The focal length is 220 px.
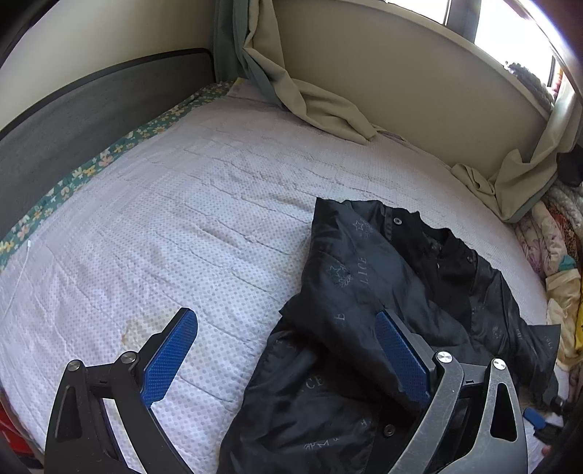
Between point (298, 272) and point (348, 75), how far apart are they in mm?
764

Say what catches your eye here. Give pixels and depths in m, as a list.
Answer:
- bed (182, 218): 0.338 m

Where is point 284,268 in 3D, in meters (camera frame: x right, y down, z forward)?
(-0.001, 0.030, 0.313)

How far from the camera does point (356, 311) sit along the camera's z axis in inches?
8.62

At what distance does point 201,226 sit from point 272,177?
18.4 centimetres

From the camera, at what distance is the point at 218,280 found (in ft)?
0.924

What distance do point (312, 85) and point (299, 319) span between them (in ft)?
2.529

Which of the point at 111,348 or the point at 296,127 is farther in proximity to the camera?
the point at 296,127

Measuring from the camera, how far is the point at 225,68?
718mm

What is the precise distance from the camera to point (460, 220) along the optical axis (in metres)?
0.468

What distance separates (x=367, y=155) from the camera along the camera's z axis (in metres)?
0.563

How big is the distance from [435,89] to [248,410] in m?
0.993

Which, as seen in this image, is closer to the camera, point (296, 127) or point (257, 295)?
point (257, 295)

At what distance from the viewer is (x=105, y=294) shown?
229mm

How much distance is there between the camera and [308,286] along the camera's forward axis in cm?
23.5

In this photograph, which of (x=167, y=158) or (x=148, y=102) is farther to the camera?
(x=148, y=102)

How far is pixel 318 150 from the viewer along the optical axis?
1.755 feet

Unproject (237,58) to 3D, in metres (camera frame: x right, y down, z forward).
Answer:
(-0.195, -0.764, 0.655)
